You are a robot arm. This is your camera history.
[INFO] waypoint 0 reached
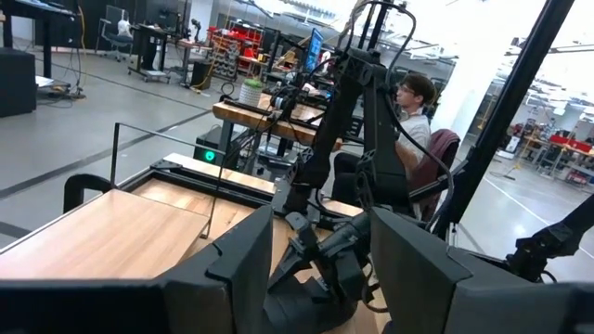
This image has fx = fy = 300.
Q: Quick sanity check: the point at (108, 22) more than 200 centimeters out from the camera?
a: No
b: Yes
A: b
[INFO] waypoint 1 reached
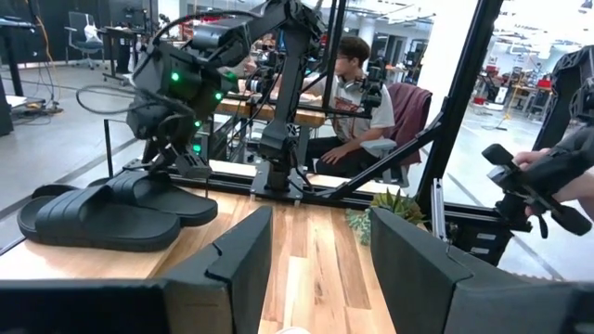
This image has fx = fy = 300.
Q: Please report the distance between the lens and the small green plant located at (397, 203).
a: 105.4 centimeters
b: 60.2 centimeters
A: b
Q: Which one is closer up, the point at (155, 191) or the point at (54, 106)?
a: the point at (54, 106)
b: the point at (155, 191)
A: b
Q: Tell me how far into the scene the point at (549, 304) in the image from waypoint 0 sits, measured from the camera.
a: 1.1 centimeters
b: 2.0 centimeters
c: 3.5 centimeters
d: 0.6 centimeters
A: c
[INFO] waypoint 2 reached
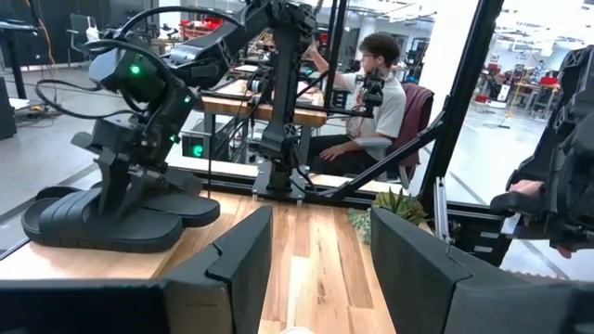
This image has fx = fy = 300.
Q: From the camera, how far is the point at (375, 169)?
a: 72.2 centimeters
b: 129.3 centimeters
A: a
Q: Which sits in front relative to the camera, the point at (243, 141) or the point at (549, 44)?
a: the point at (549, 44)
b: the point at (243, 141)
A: b
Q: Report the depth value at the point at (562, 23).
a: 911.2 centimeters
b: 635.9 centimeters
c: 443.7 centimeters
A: c
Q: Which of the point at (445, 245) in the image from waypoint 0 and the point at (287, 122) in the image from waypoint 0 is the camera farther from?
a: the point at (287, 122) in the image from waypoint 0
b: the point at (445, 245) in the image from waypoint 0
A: a
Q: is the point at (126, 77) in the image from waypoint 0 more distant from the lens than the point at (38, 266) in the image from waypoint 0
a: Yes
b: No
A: a
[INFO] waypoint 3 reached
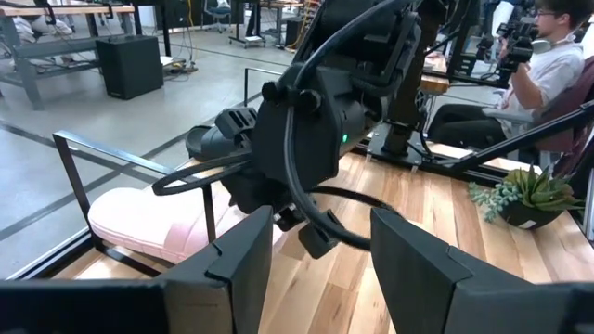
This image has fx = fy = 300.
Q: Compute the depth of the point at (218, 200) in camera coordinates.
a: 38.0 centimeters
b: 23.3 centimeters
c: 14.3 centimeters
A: a
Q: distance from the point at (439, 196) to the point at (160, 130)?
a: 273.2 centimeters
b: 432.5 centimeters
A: a
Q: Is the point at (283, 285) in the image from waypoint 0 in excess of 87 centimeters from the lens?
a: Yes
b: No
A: b
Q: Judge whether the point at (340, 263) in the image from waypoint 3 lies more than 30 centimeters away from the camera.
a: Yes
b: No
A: a
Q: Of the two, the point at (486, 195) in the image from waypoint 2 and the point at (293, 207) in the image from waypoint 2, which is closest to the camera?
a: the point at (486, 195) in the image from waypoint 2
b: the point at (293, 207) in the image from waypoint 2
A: b
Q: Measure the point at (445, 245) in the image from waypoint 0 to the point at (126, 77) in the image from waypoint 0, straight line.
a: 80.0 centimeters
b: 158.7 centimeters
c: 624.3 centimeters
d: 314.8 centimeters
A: c
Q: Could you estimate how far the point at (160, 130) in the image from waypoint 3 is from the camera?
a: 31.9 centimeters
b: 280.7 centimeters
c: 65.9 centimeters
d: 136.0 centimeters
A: b
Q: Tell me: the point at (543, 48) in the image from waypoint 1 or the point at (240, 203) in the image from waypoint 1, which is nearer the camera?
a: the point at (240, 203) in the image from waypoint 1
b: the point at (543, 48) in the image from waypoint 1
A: a
